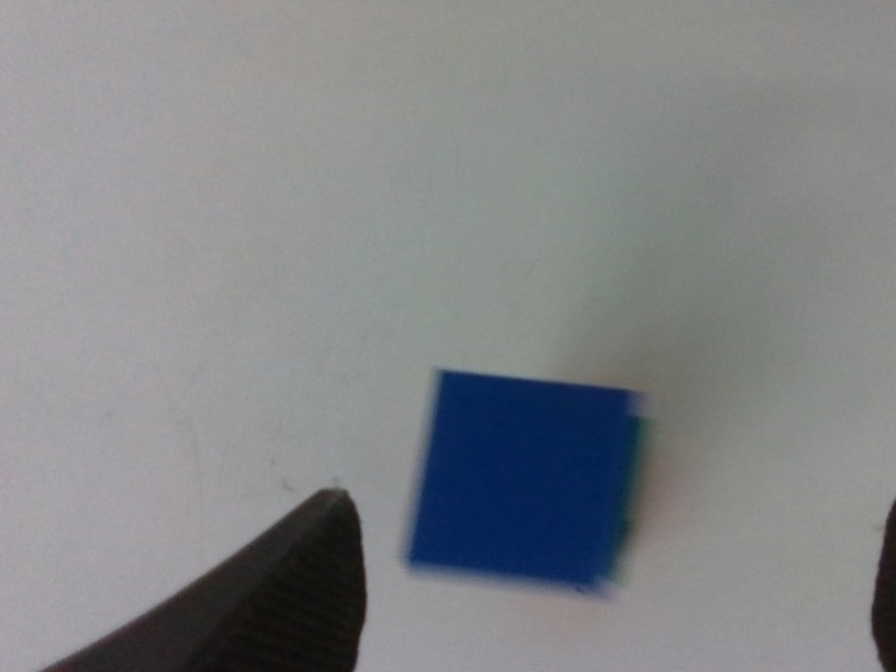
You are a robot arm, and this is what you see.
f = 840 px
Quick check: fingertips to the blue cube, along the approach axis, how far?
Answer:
9.3cm
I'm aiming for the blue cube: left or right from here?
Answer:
left
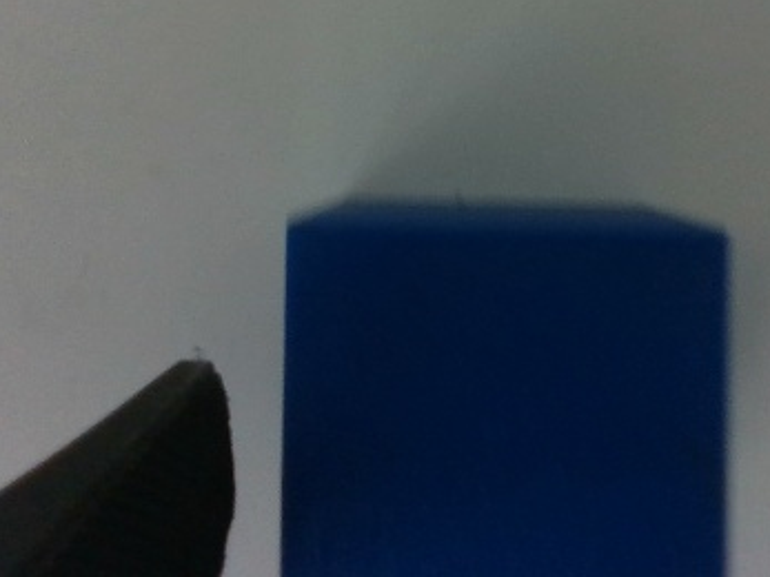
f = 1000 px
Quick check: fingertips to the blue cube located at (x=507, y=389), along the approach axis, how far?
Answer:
0.7cm
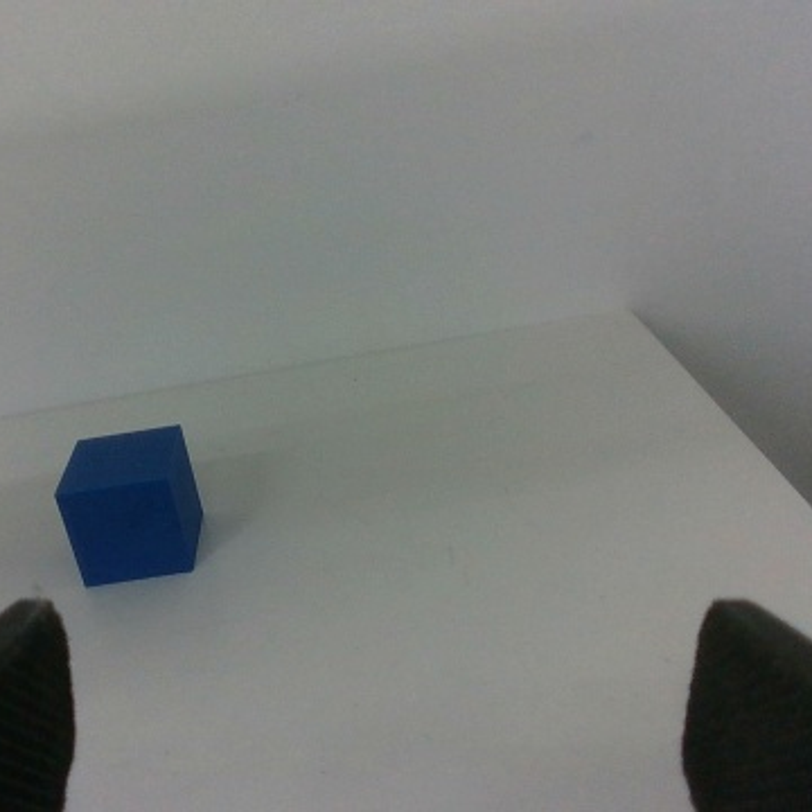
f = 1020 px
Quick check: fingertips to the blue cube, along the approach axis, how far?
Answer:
30.3cm
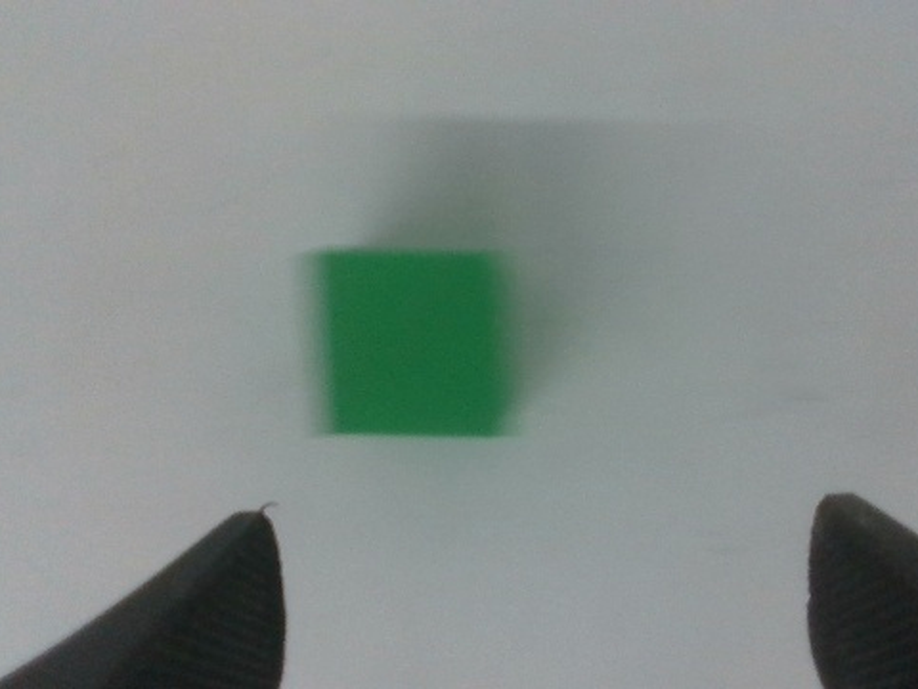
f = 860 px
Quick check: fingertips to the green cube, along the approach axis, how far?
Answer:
11.1cm
